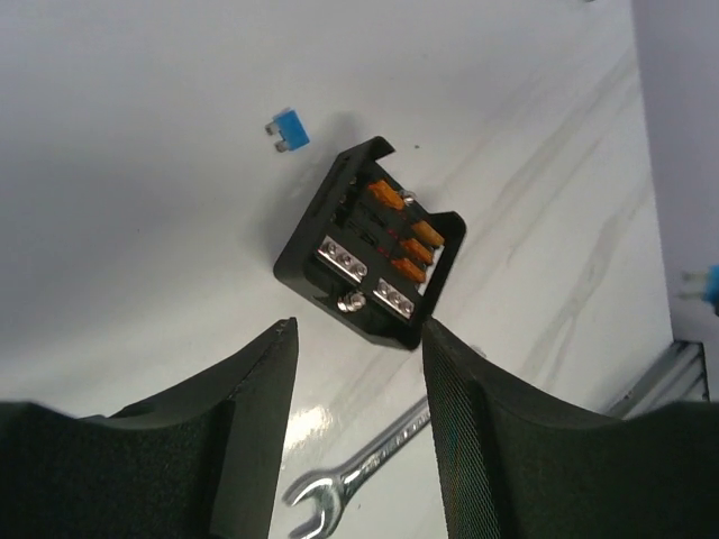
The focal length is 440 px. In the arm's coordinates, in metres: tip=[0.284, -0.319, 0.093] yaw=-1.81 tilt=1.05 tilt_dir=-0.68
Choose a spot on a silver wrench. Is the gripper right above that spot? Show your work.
Silver wrench: at (333, 487)
Where the gripper would land: (244, 310)
Offset right in the image ~ 0.049 m
Offset up in the image ~ -0.099 m
Image right, in the arm's axes = (cos(yaw), sin(yaw)) = (cos(-1.81), sin(-1.81)) = (-0.237, -0.972)
Image up, in the arm's axes = (-sin(yaw), cos(yaw)) = (0.972, -0.237)
Move = offset right * image right + offset up * image up = 0.049 * (-0.237, -0.972) + (-0.099) * (0.972, -0.237) = (-0.108, -0.024) m
New position = tip + move = (0.284, -0.319) + (-0.108, -0.024) = (0.176, -0.343) m
Distance to move = sqrt((-0.108)**2 + (-0.024)**2) = 0.111 m
Lined up (within 0.02 m)? 0.111 >= 0.02, so no
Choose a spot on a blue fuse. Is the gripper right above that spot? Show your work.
Blue fuse: at (285, 124)
Where the gripper would land: (244, 310)
Offset right in the image ~ 0.021 m
Offset up in the image ~ 0.097 m
Image right, in the arm's axes = (cos(yaw), sin(yaw)) = (cos(-1.81), sin(-1.81)) = (-0.237, -0.972)
Image up, in the arm's axes = (-sin(yaw), cos(yaw)) = (0.972, -0.237)
Move = offset right * image right + offset up * image up = 0.021 * (-0.237, -0.972) + 0.097 * (0.972, -0.237) = (0.089, -0.043) m
New position = tip + move = (0.284, -0.319) + (0.089, -0.043) = (0.373, -0.362) m
Distance to move = sqrt(0.089**2 + (-0.043)**2) = 0.099 m
Lined up (within 0.02 m)? 0.099 >= 0.02, so no
